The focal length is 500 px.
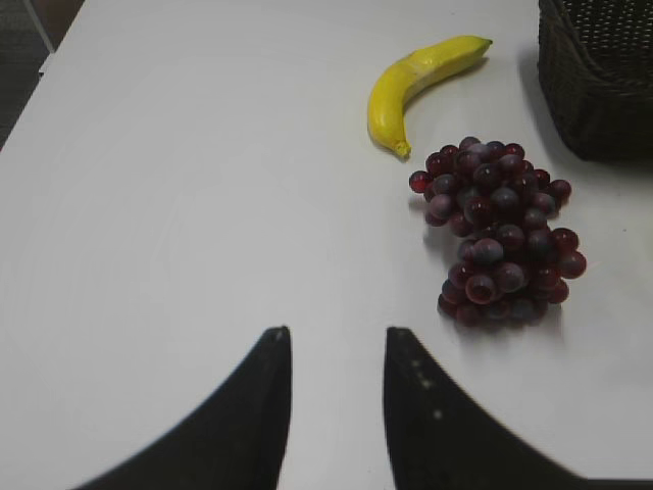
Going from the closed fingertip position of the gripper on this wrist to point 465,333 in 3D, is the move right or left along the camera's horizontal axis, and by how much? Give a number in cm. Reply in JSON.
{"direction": "right", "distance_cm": 9.1}

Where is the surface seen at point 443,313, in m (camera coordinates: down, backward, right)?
(0.059, -0.349, 0.081)

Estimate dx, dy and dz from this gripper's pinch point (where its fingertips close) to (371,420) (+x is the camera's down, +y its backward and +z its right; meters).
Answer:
(0.082, -0.189, 0.025)

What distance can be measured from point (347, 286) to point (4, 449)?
243 millimetres

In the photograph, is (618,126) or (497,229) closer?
(497,229)

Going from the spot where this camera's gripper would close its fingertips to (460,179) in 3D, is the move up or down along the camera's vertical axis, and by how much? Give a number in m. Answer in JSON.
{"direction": "up", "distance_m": 0.070}

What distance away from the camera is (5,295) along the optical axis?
38.5cm

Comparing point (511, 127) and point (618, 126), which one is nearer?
point (618, 126)

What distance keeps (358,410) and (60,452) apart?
0.610 feet

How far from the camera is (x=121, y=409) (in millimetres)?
325

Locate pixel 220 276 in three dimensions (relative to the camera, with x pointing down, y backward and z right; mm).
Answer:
(36, -380, -80)

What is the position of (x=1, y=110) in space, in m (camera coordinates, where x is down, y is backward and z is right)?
(-0.404, -1.739, -1.116)

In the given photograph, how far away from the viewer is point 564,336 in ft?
1.089

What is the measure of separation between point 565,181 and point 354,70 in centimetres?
24.2

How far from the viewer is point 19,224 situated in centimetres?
42.6

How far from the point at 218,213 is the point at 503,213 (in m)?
0.223

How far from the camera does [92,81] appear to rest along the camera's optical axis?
1.775 ft

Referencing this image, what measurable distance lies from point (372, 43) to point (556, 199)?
0.286 metres

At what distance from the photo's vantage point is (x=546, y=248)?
312mm

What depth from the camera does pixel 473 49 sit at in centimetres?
49.1

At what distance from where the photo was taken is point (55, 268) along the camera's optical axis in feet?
1.299

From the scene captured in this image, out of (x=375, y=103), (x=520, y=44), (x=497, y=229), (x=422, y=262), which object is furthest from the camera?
(x=520, y=44)

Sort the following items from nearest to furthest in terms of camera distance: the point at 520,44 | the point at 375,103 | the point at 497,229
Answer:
the point at 497,229
the point at 375,103
the point at 520,44

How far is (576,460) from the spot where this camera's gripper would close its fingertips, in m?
0.234

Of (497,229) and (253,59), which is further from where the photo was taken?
(253,59)

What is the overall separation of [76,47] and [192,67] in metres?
0.152

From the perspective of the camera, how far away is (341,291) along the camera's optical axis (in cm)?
36.5
